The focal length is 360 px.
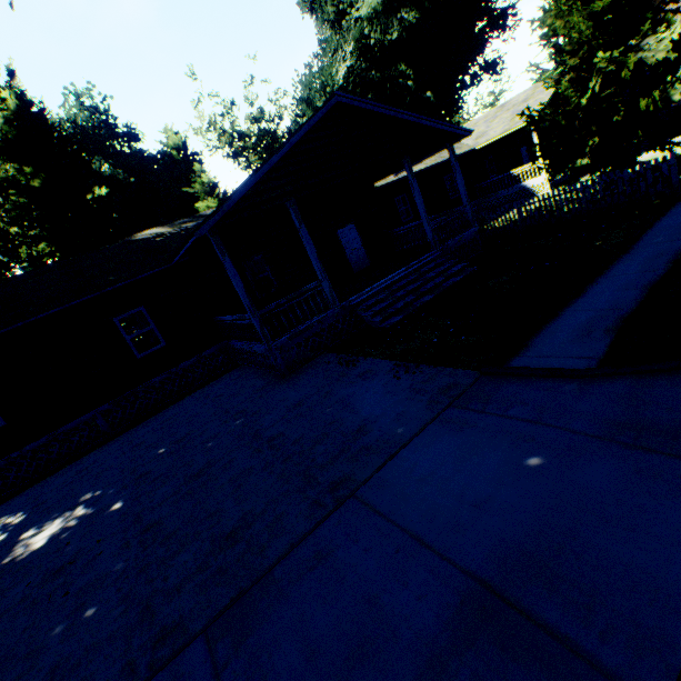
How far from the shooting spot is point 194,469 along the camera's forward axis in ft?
24.3

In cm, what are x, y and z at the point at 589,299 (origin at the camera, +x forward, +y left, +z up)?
(686, -483, 80)

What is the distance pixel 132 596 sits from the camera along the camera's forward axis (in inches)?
187

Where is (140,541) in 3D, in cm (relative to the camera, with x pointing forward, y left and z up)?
(583, 326, -328)

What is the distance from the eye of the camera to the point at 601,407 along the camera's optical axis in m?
4.29

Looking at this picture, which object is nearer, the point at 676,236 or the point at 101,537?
the point at 101,537

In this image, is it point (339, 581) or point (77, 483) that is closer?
point (339, 581)

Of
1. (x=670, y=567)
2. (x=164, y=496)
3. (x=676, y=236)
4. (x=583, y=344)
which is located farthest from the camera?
(x=676, y=236)

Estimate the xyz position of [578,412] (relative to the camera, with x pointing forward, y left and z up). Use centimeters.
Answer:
(436, -293, -89)

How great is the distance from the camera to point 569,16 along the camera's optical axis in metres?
12.4

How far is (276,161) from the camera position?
9.45 m

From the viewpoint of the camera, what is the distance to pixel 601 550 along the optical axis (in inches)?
115

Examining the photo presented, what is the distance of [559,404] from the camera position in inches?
182

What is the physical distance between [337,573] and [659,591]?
106 inches

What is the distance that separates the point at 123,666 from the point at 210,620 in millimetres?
1008

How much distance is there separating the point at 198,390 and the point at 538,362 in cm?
1143

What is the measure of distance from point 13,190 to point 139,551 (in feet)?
112

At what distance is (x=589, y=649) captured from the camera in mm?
2400

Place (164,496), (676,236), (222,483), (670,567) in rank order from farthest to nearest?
(676,236), (164,496), (222,483), (670,567)

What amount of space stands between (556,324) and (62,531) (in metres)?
10.5

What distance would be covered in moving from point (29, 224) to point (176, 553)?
1398 inches

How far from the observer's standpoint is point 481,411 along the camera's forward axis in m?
5.21

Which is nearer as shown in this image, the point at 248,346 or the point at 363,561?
the point at 363,561
